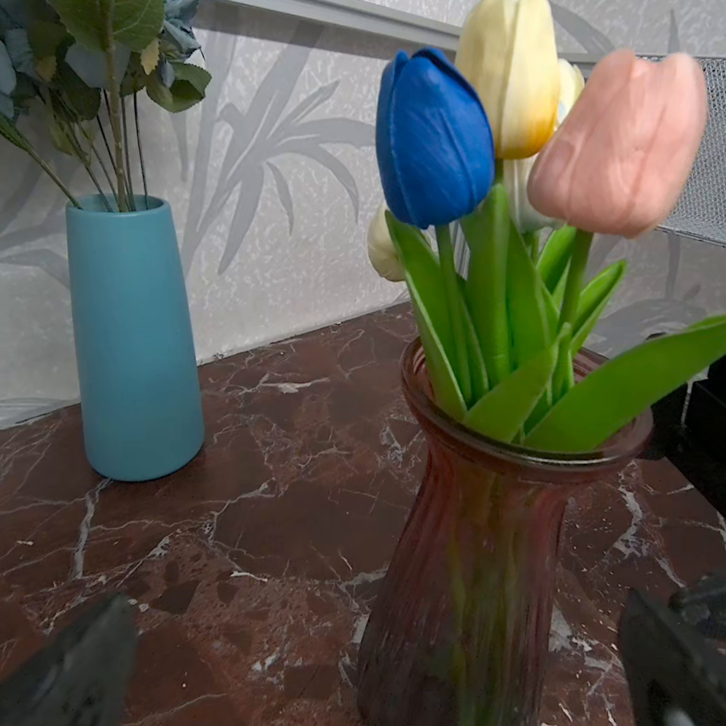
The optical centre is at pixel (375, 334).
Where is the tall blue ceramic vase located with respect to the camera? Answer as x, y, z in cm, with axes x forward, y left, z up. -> (38.3, 18.6, -2.0)
